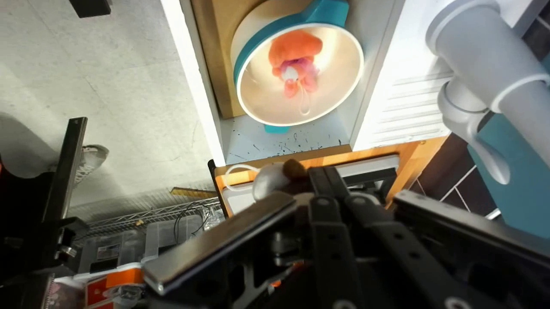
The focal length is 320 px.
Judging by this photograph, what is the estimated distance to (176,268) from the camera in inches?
3.39

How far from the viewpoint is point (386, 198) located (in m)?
0.442

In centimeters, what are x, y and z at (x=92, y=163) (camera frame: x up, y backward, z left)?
(-3.5, -119.1, 68.7)

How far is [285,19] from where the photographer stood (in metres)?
0.260

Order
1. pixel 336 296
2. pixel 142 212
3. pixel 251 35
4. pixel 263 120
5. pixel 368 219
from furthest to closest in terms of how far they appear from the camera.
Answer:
pixel 142 212, pixel 263 120, pixel 251 35, pixel 368 219, pixel 336 296

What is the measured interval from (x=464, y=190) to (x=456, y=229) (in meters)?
0.313

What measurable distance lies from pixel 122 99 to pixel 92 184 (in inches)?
21.11

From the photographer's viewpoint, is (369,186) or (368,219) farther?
(369,186)

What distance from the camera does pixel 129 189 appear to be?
144.2 cm

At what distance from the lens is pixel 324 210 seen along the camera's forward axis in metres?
0.114

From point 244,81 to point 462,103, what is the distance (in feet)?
0.640

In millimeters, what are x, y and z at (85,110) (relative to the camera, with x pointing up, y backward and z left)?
(146, -1040, 621)

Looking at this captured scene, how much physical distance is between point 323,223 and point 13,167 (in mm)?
1468

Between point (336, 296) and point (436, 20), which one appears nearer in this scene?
point (336, 296)

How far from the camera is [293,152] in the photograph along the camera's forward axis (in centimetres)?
37.9

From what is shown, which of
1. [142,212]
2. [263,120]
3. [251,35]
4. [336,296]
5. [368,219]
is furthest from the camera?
[142,212]

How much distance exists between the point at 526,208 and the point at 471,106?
0.096 metres

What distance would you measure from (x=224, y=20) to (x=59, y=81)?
879 millimetres

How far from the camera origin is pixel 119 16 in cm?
80.9

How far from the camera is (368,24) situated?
0.898ft

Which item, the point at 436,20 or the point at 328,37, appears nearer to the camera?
the point at 436,20

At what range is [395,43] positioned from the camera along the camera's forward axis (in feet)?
0.812

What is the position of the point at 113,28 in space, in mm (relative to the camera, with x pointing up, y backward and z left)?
(334, -835, 425)
